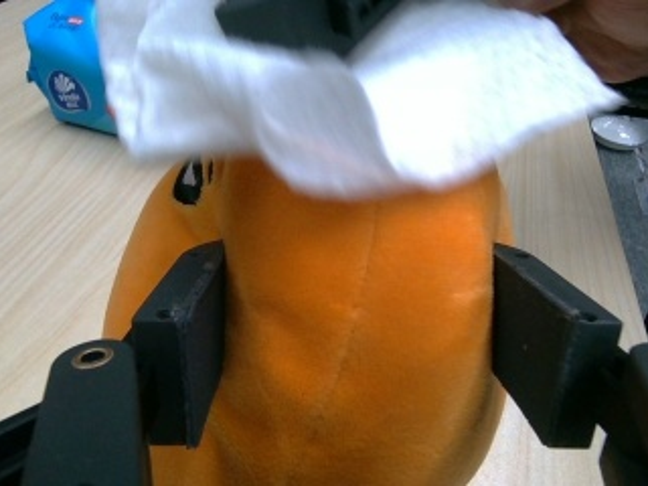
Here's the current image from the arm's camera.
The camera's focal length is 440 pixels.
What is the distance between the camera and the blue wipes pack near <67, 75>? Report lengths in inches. 10.6 inches
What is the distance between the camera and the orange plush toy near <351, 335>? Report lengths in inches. 3.1 inches
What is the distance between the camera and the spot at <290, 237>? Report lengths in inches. 3.2 inches
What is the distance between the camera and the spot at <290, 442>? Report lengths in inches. 3.1 inches
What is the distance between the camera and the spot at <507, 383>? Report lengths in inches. 3.4 inches
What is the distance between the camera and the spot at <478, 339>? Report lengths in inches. 3.3 inches
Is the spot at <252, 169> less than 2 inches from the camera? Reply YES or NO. NO
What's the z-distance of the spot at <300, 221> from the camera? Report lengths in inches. 3.2 inches
